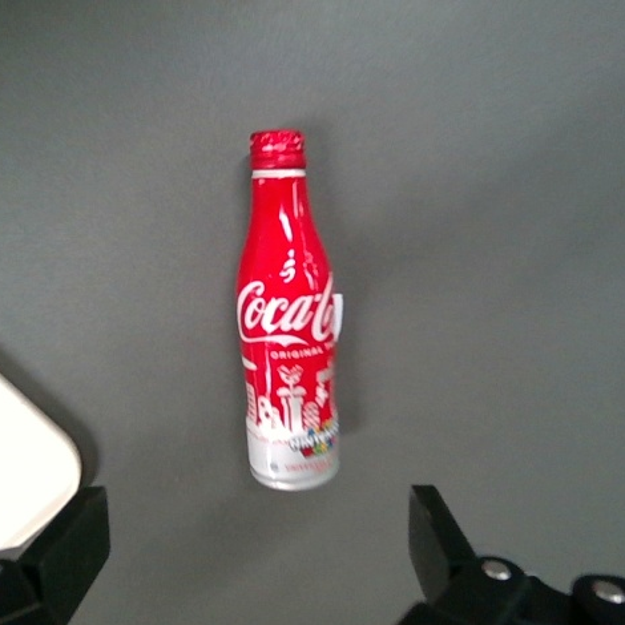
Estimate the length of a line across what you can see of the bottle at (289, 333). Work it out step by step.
Actual span ≈ 17.9 cm
Endpoints: (289, 130), (289, 490)
Apparent span = 490 - 130 = 360 px
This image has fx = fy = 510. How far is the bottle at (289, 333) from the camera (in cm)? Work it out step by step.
Distance = focal length × actual span / apparent span = 510 × 17.9 / 360 = 25.4 cm
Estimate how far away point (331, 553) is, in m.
0.340
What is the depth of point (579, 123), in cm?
28.7
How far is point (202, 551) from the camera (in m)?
0.330
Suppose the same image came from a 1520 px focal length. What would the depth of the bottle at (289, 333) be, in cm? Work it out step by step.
Distance = focal length × actual span / apparent span = 1520 × 17.9 / 360 = 75.6 cm
